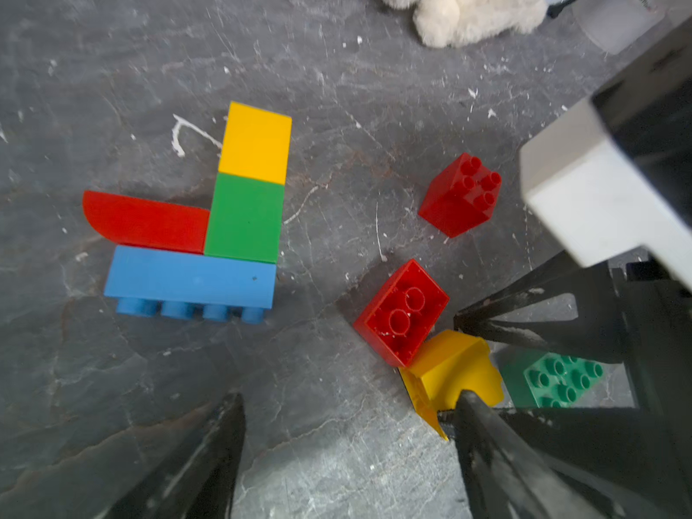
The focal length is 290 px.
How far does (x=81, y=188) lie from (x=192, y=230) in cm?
7.1

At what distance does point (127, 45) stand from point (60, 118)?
58 mm

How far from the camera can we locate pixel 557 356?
192 millimetres

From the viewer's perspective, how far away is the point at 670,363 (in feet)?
0.31

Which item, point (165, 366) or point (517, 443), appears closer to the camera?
point (517, 443)

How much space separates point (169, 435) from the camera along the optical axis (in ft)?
0.44

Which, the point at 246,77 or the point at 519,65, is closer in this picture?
the point at 246,77

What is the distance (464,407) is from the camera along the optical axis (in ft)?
0.30

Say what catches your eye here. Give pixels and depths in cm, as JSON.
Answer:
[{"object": "green plate", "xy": [559, 377], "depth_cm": 18.8}, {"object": "red square brick", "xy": [460, 198], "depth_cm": 17.5}]

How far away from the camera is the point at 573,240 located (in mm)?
74

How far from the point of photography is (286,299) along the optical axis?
165 millimetres

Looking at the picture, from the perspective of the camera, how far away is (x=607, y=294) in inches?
5.31

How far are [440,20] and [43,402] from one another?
0.34 metres

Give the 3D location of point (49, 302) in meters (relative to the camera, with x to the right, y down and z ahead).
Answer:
(-0.133, 0.018, 0.132)

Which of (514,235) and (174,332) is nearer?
(174,332)

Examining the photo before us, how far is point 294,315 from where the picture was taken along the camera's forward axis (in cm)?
16.5

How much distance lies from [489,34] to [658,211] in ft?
0.88

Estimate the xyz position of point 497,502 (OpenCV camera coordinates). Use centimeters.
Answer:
(4.0, 6.0, 7.9)
